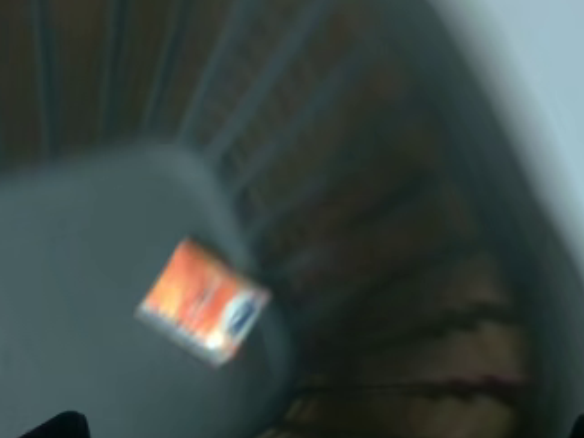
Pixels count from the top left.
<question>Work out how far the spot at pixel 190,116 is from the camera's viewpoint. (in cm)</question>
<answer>41.3cm</answer>
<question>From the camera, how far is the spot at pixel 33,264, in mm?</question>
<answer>377mm</answer>
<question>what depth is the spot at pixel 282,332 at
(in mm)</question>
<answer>419mm</answer>
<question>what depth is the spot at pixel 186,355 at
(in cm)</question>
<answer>39.2cm</answer>
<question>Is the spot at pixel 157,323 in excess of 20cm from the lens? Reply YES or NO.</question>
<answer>YES</answer>
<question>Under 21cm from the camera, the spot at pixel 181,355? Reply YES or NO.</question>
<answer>NO</answer>
